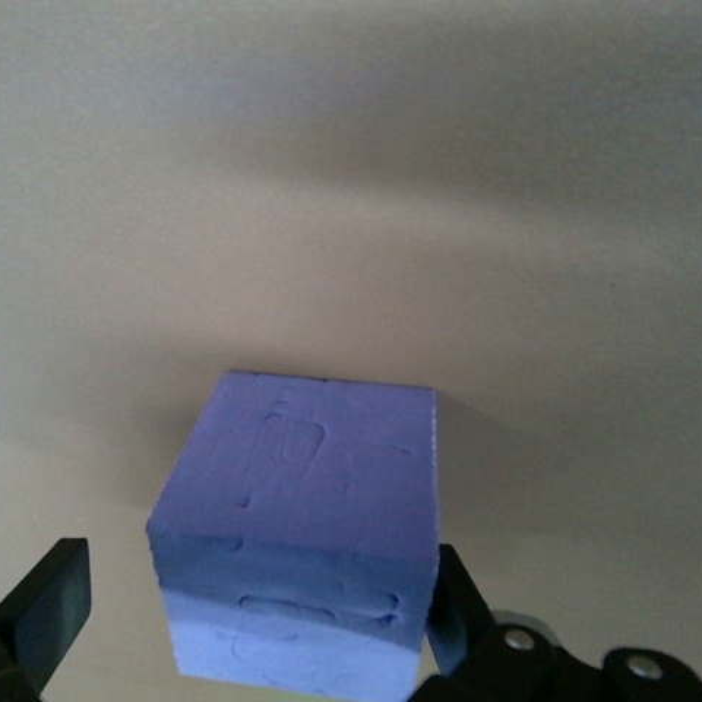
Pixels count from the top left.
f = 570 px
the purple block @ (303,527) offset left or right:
Right 13 millimeters
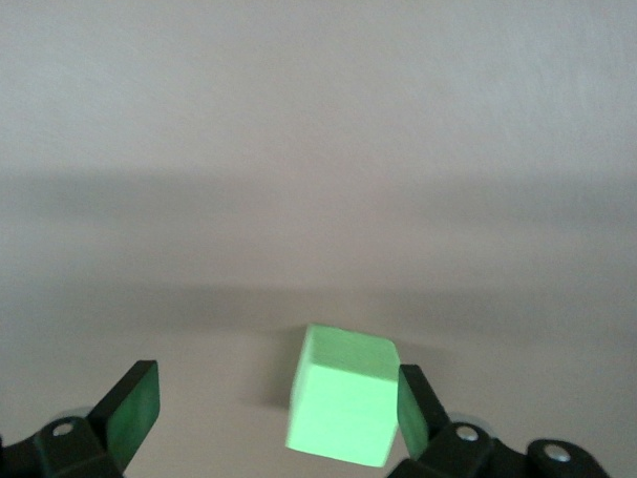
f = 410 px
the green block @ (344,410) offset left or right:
Right 34 millimeters
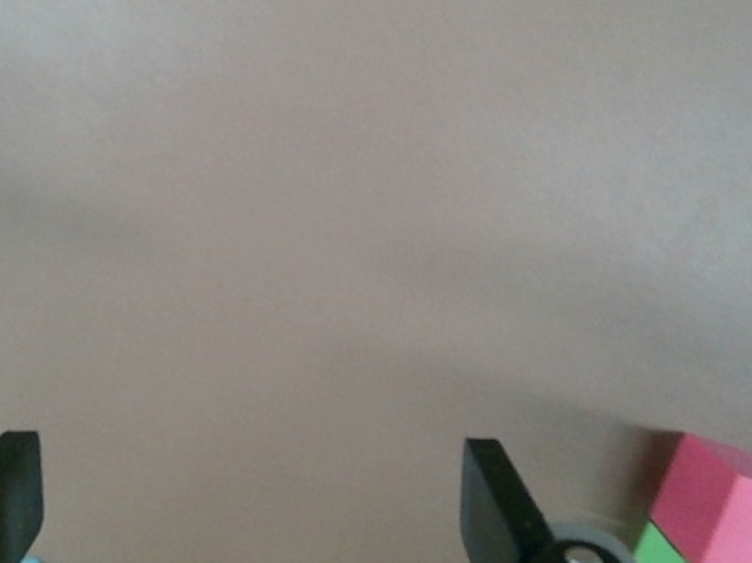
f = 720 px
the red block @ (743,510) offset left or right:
Right 245 millimeters
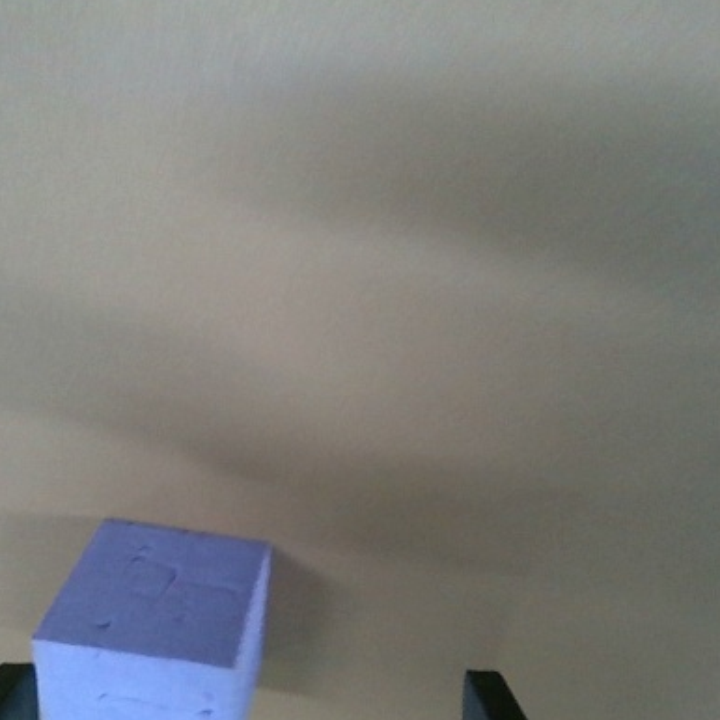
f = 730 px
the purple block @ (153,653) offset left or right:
Left 31 millimeters
